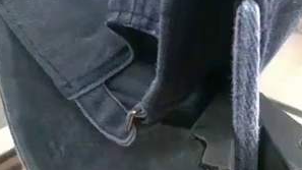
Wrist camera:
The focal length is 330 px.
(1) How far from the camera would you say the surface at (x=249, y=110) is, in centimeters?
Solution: 7.6 cm.
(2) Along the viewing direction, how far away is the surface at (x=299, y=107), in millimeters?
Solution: 2130 mm.
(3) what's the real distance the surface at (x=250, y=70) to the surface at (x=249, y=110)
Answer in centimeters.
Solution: 0.9 cm.
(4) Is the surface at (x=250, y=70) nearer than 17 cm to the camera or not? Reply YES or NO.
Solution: YES.
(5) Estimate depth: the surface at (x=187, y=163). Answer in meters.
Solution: 0.063 m.
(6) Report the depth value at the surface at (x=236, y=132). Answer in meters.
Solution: 0.076 m.
